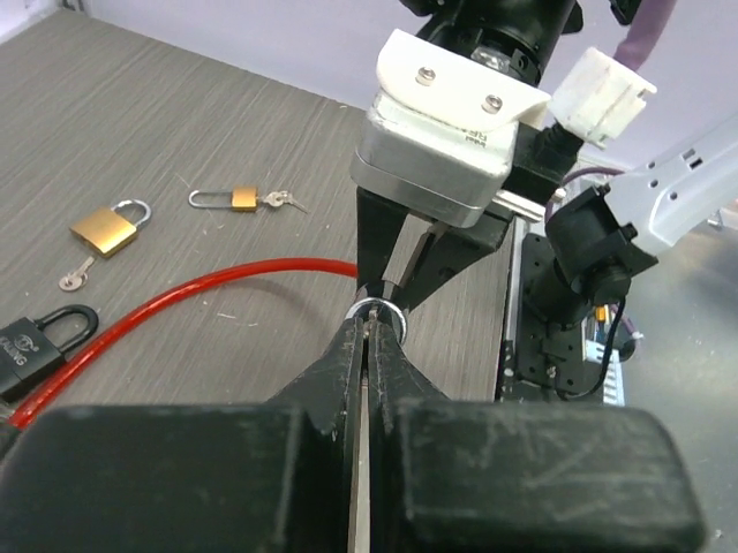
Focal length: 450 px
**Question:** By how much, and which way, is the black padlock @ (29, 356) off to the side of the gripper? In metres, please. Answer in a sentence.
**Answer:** With respect to the gripper tips, the lateral displacement of the black padlock @ (29, 356) is 0.262 metres left.

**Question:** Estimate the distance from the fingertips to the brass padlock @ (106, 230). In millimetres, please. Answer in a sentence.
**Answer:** The distance from the fingertips to the brass padlock @ (106, 230) is 385 millimetres.

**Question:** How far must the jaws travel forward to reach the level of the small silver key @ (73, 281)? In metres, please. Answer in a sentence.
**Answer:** Depth-wise, along the approach, the small silver key @ (73, 281) lies in front of the fingers by 0.177 metres.

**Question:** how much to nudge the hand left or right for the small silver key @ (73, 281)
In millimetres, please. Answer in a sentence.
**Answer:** The horizontal offset in the image from the tool tip to the small silver key @ (73, 281) is 272 millimetres left.

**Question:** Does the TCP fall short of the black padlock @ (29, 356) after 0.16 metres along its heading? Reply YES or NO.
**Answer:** NO

